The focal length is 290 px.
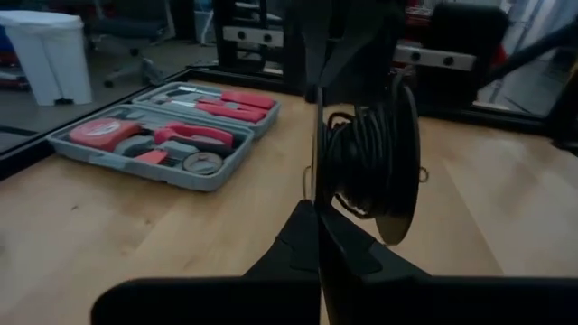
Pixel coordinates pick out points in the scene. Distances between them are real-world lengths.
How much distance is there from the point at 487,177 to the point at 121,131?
46.6 cm

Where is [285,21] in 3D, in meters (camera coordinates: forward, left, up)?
(0.183, 0.003, 0.091)

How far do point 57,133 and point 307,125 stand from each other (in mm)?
325

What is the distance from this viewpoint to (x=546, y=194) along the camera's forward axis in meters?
0.371

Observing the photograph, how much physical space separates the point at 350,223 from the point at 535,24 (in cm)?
222.6

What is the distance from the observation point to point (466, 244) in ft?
0.905

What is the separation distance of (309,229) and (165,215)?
0.724 feet

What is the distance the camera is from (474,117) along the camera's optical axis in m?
0.555

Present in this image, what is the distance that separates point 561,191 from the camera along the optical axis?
1.252ft

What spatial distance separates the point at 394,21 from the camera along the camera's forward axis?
0.168m

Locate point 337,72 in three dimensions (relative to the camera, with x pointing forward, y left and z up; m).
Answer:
(0.141, -0.023, 0.045)

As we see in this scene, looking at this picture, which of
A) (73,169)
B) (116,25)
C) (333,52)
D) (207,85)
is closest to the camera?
(333,52)

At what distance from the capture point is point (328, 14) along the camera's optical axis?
0.170 meters

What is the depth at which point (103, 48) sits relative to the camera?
3219 millimetres

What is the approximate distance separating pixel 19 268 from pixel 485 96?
83.77 inches

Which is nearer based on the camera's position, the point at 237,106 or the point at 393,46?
the point at 393,46

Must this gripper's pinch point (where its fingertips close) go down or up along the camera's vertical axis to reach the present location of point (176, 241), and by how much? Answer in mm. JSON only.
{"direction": "down", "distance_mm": 44}

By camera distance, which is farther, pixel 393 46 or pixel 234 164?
pixel 234 164

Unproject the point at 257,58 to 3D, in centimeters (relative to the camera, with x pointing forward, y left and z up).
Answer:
(22.3, 2.5, 8.1)

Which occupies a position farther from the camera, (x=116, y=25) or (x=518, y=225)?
(x=116, y=25)

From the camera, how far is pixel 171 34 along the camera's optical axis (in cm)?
271.6

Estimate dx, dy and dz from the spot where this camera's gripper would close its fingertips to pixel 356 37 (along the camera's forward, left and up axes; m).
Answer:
(0.052, -0.026, 0.090)

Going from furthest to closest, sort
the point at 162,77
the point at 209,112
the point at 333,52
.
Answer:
1. the point at 162,77
2. the point at 209,112
3. the point at 333,52

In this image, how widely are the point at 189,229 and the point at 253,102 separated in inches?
10.51

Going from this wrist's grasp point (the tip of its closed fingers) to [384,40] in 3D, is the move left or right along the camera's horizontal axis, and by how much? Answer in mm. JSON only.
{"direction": "right", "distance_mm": 46}

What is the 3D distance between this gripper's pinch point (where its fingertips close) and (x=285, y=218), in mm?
175

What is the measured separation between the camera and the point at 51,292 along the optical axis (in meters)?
0.191
